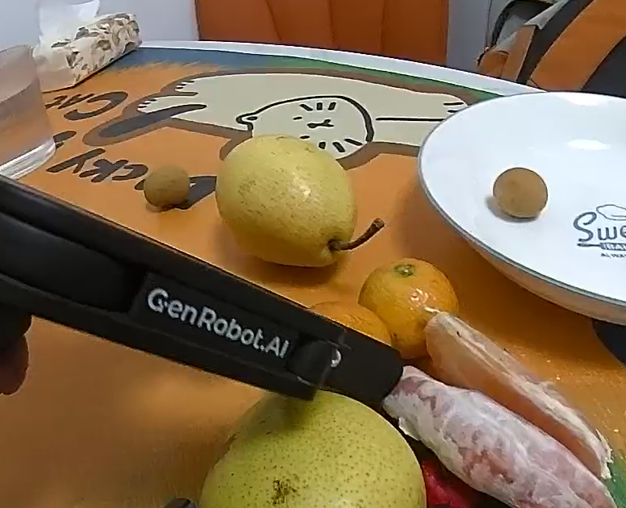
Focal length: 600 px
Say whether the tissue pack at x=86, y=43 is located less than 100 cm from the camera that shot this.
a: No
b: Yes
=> b
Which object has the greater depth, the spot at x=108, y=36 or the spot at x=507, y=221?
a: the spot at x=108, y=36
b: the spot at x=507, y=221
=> a
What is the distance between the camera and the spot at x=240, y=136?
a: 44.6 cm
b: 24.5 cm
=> a
